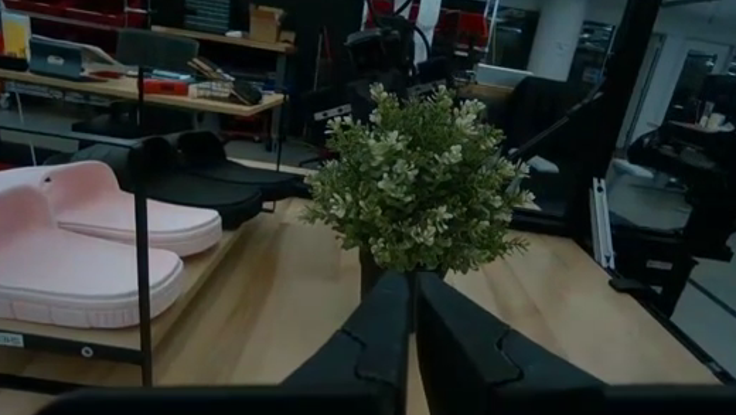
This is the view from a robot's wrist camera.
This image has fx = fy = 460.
The spot at (286, 50) has a depth from the camera of 12.6 ft.
As the crow flies, the spot at (387, 312) to the spot at (399, 123) is 1.0 ft.
Along the camera's viewing axis, the spot at (729, 343) is 7.5 ft out.
A string stretched from the spot at (481, 207) to the spot at (286, 50) would measure 12.5 ft.
